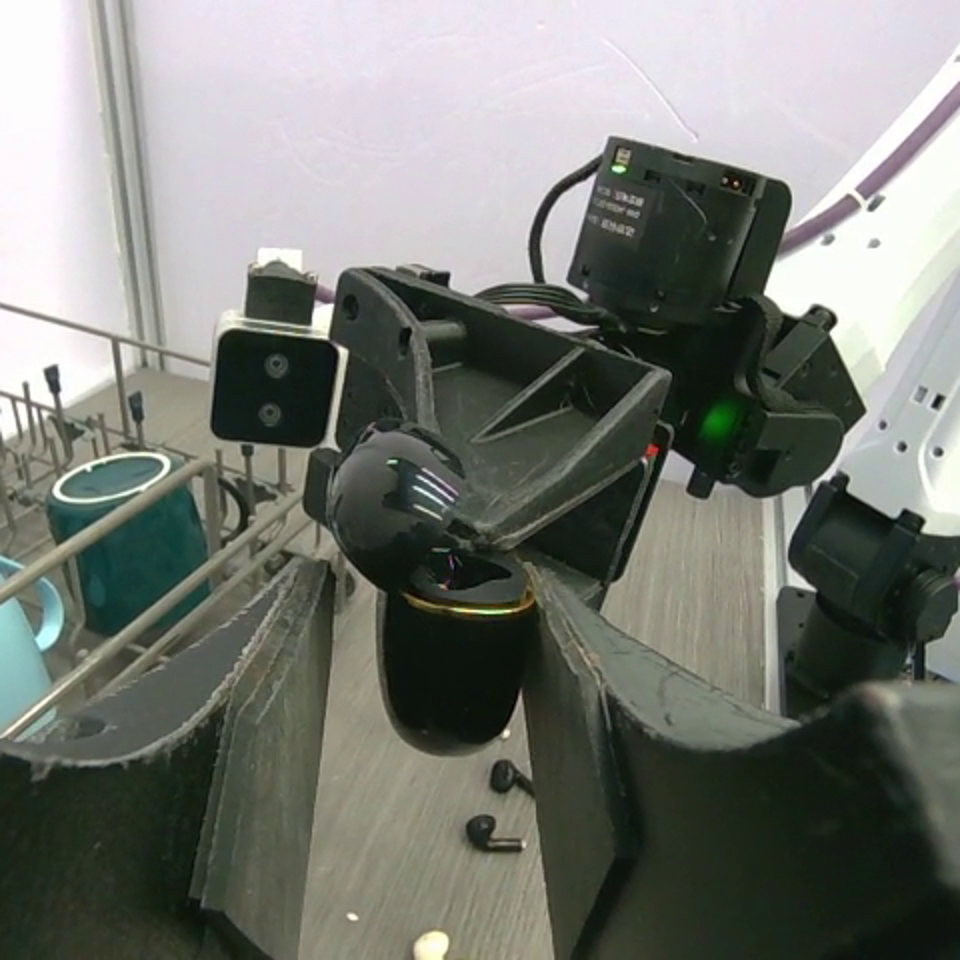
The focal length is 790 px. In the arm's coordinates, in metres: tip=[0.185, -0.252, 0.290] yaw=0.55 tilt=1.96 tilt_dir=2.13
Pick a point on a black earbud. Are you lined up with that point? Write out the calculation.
Black earbud: at (483, 825)
Spot straight below the gripper: (424, 580)
Gap right in the image ≈ 0.037 m
Gap up in the image ≈ 0.156 m (measured in the arm's xy plane; from this camera angle, the point appears below the landing spot)
Image right, in the arm's axes = (cos(yaw), sin(yaw)) = (cos(0.55), sin(0.55)) = (0.853, 0.523)
Image up, in the arm's axes = (-sin(yaw), cos(yaw)) = (-0.523, 0.853)
Move = gap right × image right + gap up × image up = 0.037 × (0.853, 0.523) + 0.156 × (-0.523, 0.853) = (-0.050, 0.152) m
Target = tip + move = (0.185, -0.252) + (-0.050, 0.152) = (0.135, -0.100) m
Distance to move = √((-0.050)² + 0.152²) = 0.160 m
Lined up (within 0.02 m)? 0.160 ≥ 0.02, so no
